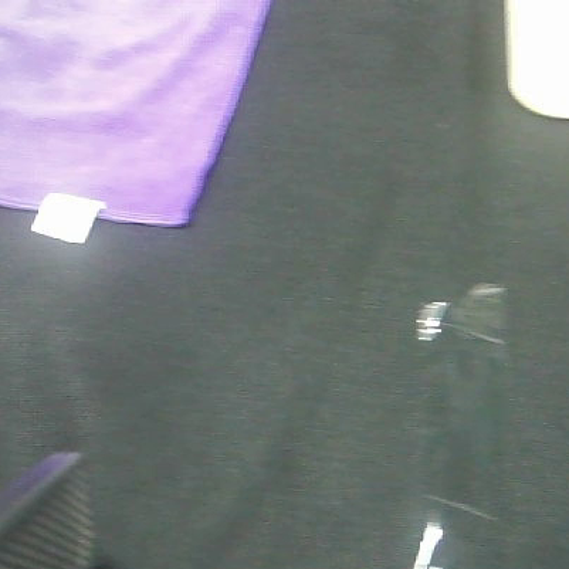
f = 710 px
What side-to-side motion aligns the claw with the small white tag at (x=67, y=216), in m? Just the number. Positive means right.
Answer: -0.153
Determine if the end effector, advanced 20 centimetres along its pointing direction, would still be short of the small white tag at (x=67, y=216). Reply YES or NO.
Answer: YES
